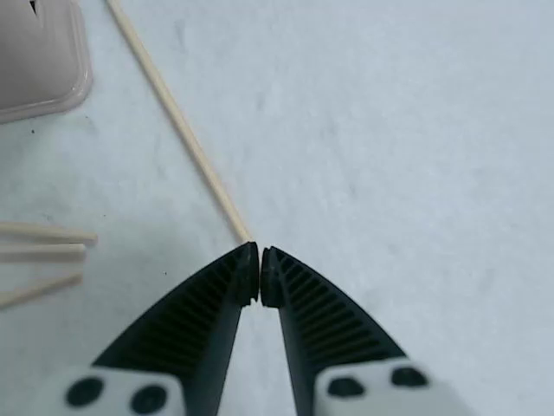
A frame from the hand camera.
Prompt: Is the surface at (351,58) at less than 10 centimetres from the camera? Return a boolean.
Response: False

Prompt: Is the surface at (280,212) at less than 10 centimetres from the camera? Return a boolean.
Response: False

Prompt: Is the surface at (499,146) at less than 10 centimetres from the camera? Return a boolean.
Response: False

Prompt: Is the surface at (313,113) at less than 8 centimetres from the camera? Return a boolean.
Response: False

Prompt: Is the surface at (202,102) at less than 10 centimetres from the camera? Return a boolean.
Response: False

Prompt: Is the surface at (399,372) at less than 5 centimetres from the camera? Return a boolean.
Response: False

